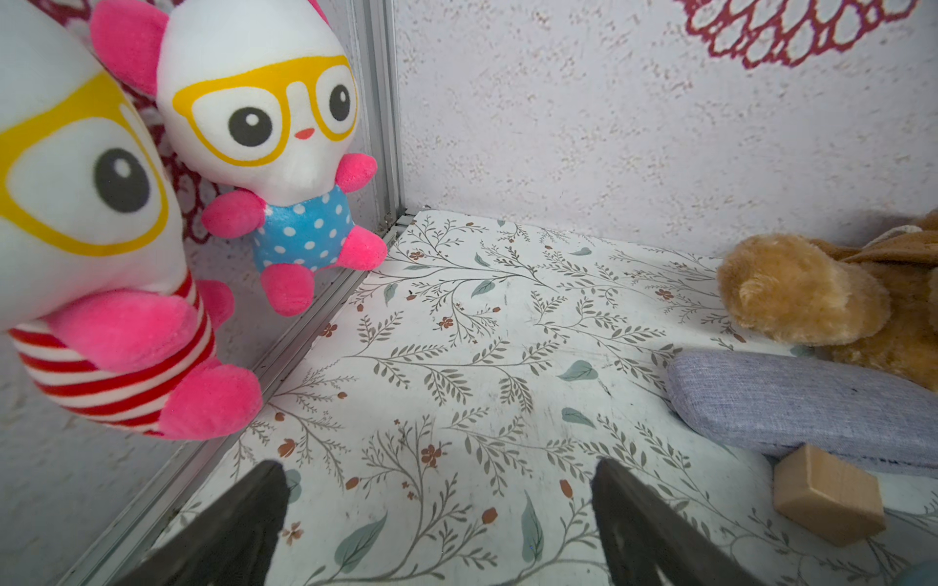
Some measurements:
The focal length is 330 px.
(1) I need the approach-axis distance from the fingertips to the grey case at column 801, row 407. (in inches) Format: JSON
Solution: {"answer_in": 3.1}
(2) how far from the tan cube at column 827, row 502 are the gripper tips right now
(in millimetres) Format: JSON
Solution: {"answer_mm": 215}
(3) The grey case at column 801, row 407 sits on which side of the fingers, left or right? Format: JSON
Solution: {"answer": "right"}
